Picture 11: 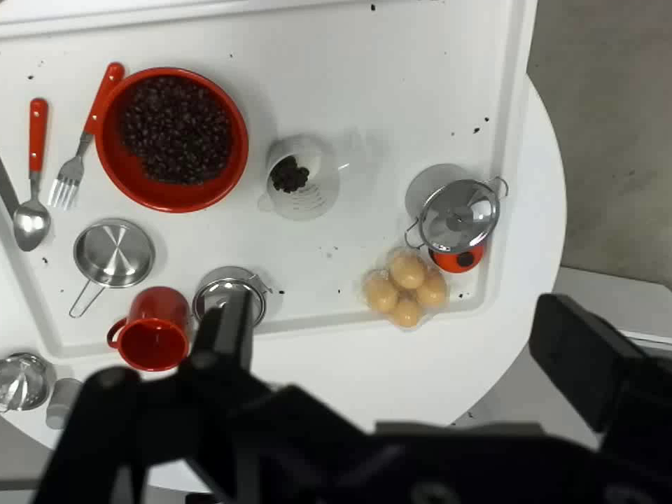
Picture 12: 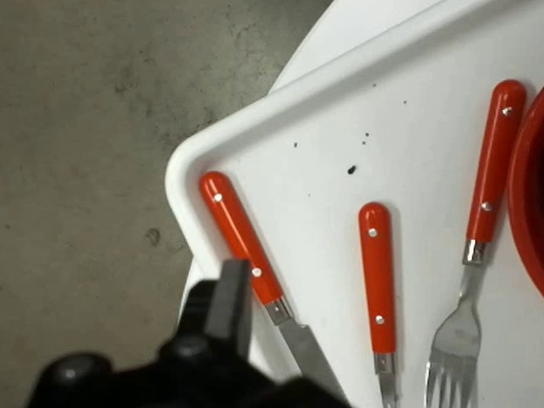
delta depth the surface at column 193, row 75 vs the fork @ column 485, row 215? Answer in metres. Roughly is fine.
0.87 m
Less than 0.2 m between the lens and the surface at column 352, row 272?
no
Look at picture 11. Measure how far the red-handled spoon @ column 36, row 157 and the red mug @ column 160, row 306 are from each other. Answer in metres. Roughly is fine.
0.23 m
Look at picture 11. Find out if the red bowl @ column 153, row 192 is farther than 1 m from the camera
no
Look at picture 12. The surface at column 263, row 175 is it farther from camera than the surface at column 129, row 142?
no
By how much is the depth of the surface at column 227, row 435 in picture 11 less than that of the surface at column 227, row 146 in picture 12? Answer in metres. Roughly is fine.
0.28 m
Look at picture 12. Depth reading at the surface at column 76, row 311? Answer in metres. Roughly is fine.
1.37 m
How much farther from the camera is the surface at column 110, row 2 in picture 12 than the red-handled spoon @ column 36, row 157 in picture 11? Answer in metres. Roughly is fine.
0.67 m
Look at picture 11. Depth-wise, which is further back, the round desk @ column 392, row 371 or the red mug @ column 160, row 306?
the round desk
